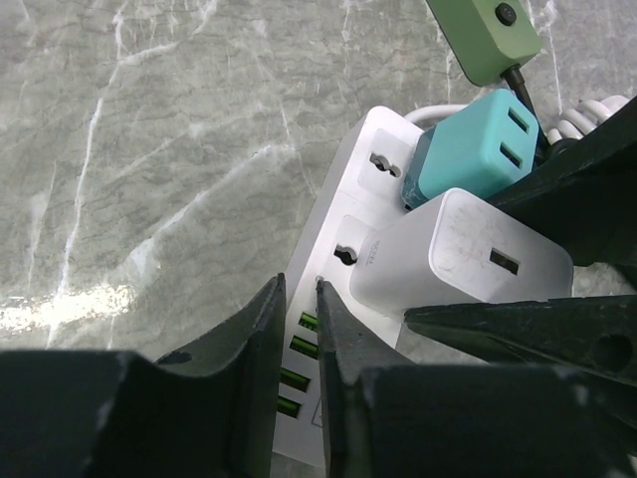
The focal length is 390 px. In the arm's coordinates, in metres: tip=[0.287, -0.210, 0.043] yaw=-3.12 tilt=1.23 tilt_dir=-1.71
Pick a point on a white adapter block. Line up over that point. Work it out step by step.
White adapter block: at (456, 251)
Spot straight below the gripper: (297, 289)
Offset right in the image ≈ 0.028 m
Offset up in the image ≈ 0.003 m
Image right, in the arm's axes = (cos(yaw), sin(yaw)) = (cos(-3.12), sin(-3.12)) = (-1.000, -0.022)
Image up, in the arm's axes = (-sin(yaw), cos(yaw)) = (0.022, -1.000)
Move = offset right × image right + offset up × image up = 0.028 × (-1.000, -0.022) + 0.003 × (0.022, -1.000) = (-0.028, -0.004) m
Goal = tip + move = (0.287, -0.210) + (-0.028, -0.004) = (0.259, -0.214) m
Distance to move = √((-0.028)² + (-0.004)²) = 0.028 m
Lined up already (within 0.02 m)? 0.028 ≥ 0.02, so no
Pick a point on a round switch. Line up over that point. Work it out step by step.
Round switch: at (510, 15)
Spot straight below the gripper: (297, 289)
Offset right in the image ≈ 0.137 m
Offset up in the image ≈ 0.189 m
Image right, in the arm's axes = (cos(yaw), sin(yaw)) = (cos(-3.12), sin(-3.12)) = (-1.000, -0.022)
Image up, in the arm's axes = (-sin(yaw), cos(yaw)) = (0.022, -1.000)
Move = offset right × image right + offset up × image up = 0.137 × (-1.000, -0.022) + 0.189 × (0.022, -1.000) = (-0.133, -0.192) m
Goal = tip + move = (0.287, -0.210) + (-0.133, -0.192) = (0.154, -0.402) m
Distance to move = √((-0.133)² + (-0.192)²) = 0.234 m
Lined up already (within 0.02 m)? 0.234 ≥ 0.02, so no
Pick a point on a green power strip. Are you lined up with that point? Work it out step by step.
Green power strip: at (492, 35)
Spot straight below the gripper: (297, 289)
Offset right in the image ≈ 0.123 m
Offset up in the image ≈ 0.171 m
Image right, in the arm's axes = (cos(yaw), sin(yaw)) = (cos(-3.12), sin(-3.12)) = (-1.000, -0.022)
Image up, in the arm's axes = (-sin(yaw), cos(yaw)) = (0.022, -1.000)
Move = offset right × image right + offset up × image up = 0.123 × (-1.000, -0.022) + 0.171 × (0.022, -1.000) = (-0.119, -0.174) m
Goal = tip + move = (0.287, -0.210) + (-0.119, -0.174) = (0.168, -0.384) m
Distance to move = √((-0.119)² + (-0.174)²) = 0.211 m
Lined up (within 0.02 m)? 0.211 ≥ 0.02, so no
